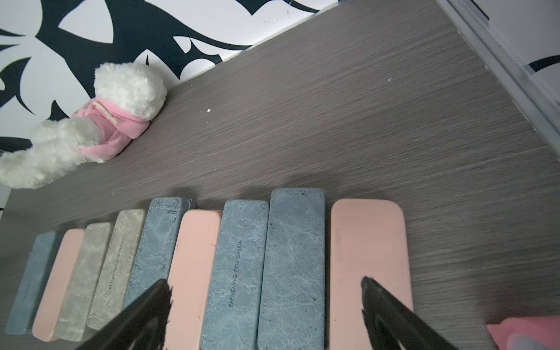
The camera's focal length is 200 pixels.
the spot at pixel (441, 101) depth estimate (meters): 0.24
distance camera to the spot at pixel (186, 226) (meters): 0.28
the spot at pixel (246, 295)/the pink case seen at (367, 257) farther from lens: spot at pixel (246, 295)
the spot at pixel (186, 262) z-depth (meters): 0.26
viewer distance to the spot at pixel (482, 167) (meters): 0.20
